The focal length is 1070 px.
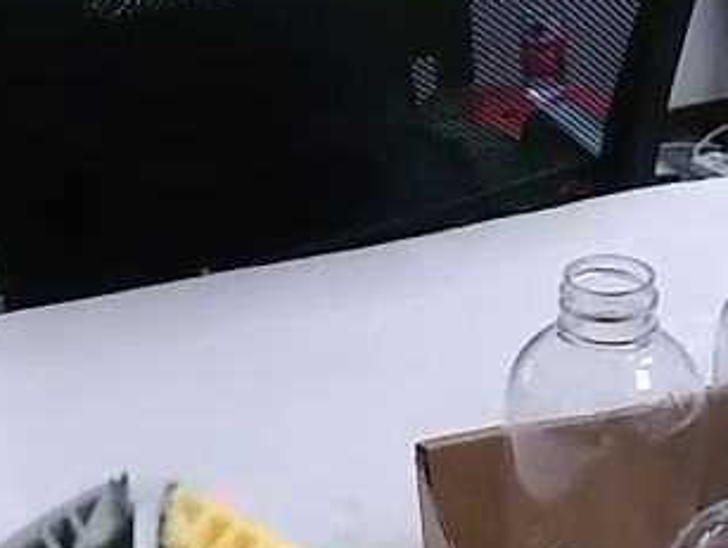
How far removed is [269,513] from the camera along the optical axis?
36.0cm

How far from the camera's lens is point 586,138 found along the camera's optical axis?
79.6cm

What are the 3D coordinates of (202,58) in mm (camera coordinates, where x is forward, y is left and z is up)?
(670, 102, 137)

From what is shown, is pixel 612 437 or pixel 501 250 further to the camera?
pixel 501 250

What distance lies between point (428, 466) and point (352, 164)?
479 mm

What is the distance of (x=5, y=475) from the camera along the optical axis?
1.299 feet

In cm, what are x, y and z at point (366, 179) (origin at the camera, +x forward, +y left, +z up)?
(76.6, -0.1, 6.7)

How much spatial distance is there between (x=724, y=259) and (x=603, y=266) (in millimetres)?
256

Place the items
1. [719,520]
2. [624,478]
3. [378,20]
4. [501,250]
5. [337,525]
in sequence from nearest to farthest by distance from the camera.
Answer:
1. [719,520]
2. [624,478]
3. [337,525]
4. [501,250]
5. [378,20]

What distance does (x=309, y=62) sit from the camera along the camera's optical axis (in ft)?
2.273

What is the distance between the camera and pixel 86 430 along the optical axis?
1.368ft

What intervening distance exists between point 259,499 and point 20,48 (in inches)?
15.24

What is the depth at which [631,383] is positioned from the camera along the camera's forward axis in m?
0.243

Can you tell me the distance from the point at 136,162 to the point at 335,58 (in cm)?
15.0

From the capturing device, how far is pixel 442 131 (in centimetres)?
76.0

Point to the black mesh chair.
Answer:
(238,17)

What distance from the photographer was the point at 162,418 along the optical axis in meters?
0.420

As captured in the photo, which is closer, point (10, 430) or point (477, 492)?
point (477, 492)
